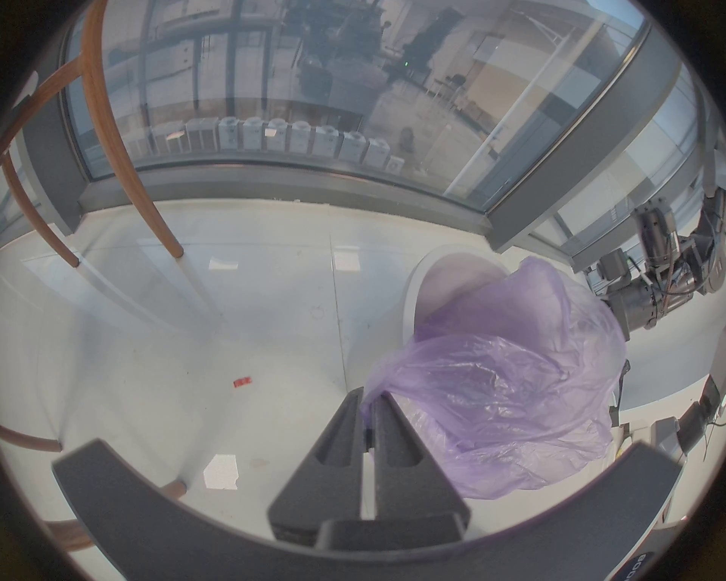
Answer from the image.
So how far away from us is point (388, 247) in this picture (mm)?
473
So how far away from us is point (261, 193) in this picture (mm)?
379
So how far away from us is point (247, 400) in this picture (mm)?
252
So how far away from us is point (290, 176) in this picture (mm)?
399
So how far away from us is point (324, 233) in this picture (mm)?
419
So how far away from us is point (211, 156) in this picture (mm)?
331
